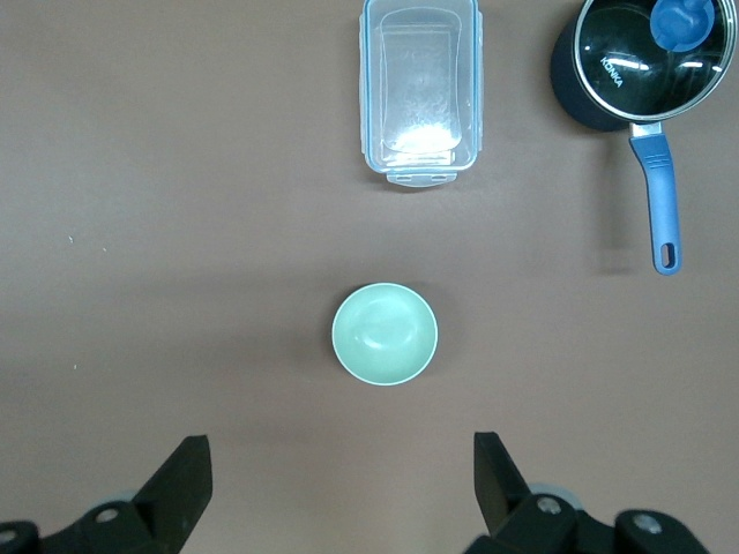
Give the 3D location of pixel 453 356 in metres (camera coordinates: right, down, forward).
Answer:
(0.112, 0.107, 0.620)

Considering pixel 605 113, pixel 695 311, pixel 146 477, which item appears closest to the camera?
pixel 605 113

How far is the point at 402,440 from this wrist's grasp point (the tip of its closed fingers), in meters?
0.505

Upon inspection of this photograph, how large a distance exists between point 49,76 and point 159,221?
23.6cm

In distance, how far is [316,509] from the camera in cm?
65.2

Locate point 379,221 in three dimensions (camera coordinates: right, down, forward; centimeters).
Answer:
(0.9, -7.7, 60.0)

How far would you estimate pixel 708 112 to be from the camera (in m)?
0.567

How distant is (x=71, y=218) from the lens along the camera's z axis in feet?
2.004

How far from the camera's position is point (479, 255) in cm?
60.1

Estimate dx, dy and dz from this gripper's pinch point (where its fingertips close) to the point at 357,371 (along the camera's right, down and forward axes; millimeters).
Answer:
(-9, 64, 435)

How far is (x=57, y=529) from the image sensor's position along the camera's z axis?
66.8 cm

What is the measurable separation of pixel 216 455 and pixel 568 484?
50.9 centimetres

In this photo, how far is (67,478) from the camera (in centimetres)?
66.0

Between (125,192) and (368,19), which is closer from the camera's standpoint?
(368,19)

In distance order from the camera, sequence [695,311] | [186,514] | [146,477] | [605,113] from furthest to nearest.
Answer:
[146,477]
[695,311]
[605,113]
[186,514]

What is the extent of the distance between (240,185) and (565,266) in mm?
449

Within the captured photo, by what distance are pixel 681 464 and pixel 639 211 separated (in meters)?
0.364

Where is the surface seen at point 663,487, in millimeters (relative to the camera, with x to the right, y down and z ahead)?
(415, 298, 631)

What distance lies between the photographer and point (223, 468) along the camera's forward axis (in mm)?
648

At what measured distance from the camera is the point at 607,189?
0.585 meters

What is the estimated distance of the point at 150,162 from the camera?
0.599 meters

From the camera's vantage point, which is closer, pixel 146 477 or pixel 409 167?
pixel 409 167

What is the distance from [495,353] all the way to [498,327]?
0.123ft

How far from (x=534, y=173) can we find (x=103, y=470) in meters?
0.747

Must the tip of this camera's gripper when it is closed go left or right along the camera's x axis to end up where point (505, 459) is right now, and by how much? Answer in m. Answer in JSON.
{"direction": "right", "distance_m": 0.049}

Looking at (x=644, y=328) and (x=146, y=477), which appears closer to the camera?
(x=644, y=328)

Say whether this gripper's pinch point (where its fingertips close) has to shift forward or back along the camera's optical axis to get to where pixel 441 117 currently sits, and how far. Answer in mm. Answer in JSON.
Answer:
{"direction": "forward", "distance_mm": 368}
